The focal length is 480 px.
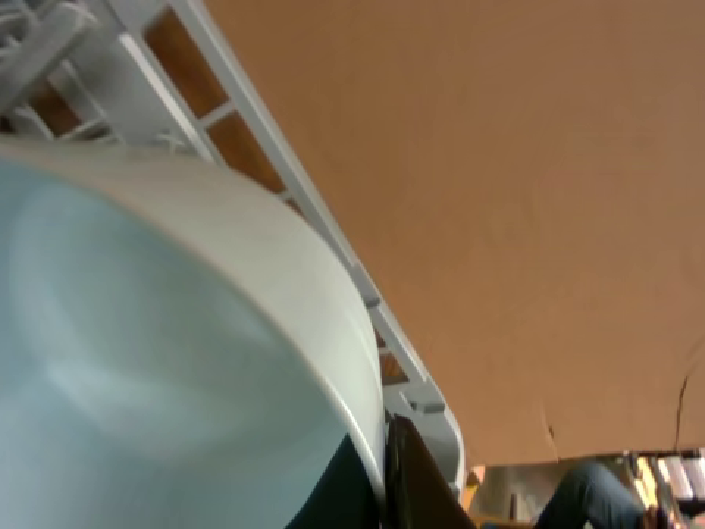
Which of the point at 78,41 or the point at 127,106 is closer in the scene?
the point at 78,41

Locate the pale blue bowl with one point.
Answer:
(107,324)

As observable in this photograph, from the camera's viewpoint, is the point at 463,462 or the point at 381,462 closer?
the point at 381,462

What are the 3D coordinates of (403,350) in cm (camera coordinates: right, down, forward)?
(3.3, 5.5, 30.6)

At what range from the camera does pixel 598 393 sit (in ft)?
1.40

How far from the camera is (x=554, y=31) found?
0.29 meters

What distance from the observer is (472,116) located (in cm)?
33.0

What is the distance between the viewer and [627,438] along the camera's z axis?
445mm

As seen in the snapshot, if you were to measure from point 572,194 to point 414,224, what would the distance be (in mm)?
122

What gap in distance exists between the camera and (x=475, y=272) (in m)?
0.40

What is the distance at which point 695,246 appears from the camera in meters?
0.33

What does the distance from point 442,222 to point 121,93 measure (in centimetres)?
23.9

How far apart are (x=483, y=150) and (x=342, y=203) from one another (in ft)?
0.41

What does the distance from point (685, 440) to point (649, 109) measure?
31.6 cm

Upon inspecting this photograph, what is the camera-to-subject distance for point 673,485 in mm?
1511

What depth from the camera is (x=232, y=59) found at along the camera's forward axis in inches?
9.23

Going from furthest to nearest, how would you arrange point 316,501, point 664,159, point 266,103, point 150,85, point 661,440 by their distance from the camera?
point 661,440, point 266,103, point 664,159, point 150,85, point 316,501

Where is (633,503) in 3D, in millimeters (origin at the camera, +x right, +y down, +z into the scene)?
(772, 654, 1253)
